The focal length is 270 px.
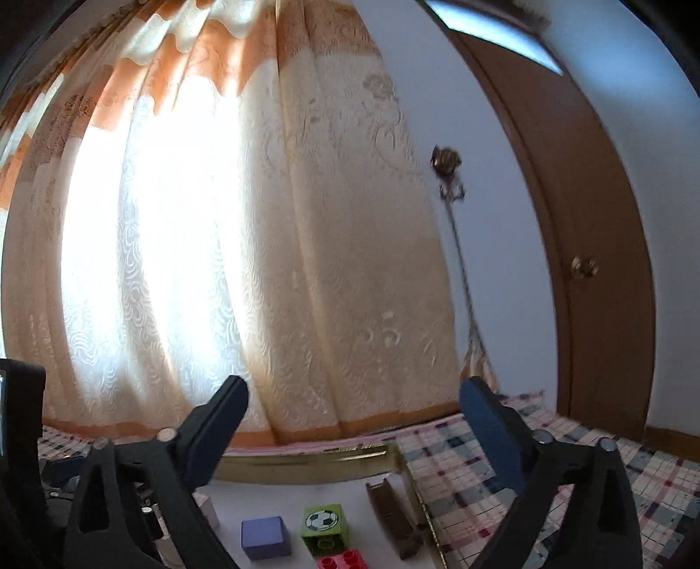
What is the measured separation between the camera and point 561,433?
23.4 centimetres

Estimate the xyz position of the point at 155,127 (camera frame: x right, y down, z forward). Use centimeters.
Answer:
(-39.7, -35.0, 34.4)

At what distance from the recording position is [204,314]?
1.138ft

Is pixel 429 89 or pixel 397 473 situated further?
pixel 429 89

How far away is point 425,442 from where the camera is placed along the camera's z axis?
326 millimetres

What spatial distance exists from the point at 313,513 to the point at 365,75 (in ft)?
2.07

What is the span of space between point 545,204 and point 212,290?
2.486 ft

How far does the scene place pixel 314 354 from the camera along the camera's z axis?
37.6 cm

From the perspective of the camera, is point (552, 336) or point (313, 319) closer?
point (313, 319)

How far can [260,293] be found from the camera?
0.38 m

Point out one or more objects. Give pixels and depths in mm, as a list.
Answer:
- green football-printed block [324, 528]: 151 mm

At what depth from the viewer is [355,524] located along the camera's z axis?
18.2 cm

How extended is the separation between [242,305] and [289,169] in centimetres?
21.9

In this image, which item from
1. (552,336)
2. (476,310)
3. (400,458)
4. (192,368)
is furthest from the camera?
(552,336)

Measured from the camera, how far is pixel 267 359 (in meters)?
0.38

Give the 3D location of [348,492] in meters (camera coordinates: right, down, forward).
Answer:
(-0.005, 0.202, 0.234)

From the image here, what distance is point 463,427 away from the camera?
1.121 ft

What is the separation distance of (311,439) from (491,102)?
0.91m
